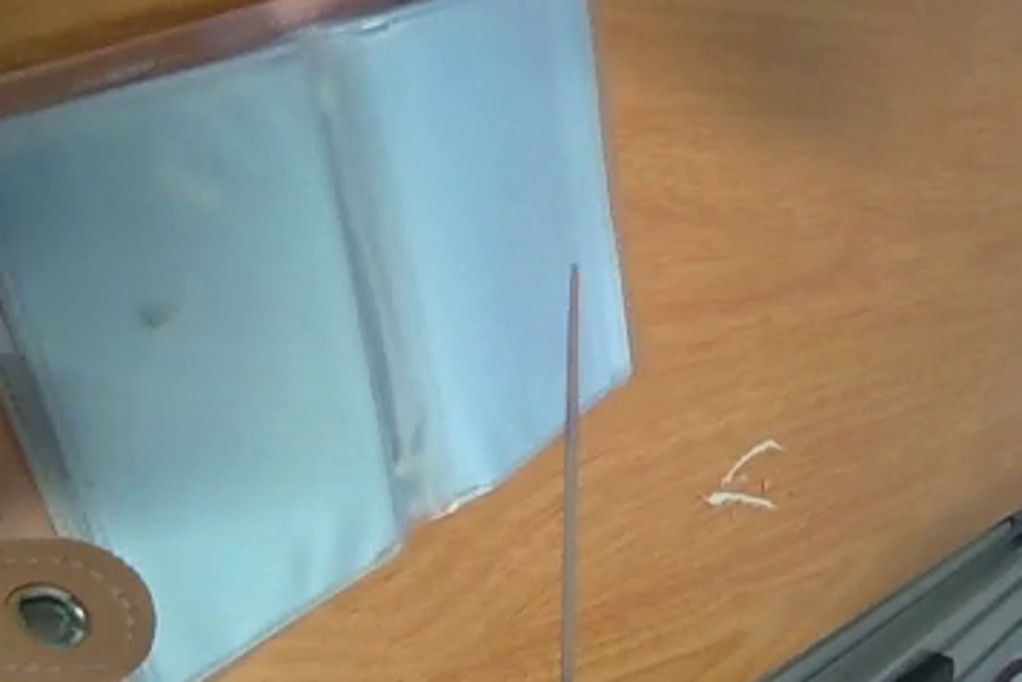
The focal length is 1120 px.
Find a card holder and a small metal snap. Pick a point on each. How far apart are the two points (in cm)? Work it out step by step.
Card holder: at (210, 287), depth ≈ 17.0 cm
Small metal snap: at (52, 611), depth ≈ 13.2 cm
Offset in the image plane ≈ 4.3 cm
Depth offset = 17.0 - 13.2 = 3.8 cm
Total distance = √(offset in the image plane² + depth offset²) = √(4.3² + 3.8²) = 5.7 cm
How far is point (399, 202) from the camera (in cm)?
19.9
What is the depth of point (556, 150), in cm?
22.9
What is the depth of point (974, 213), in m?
0.469
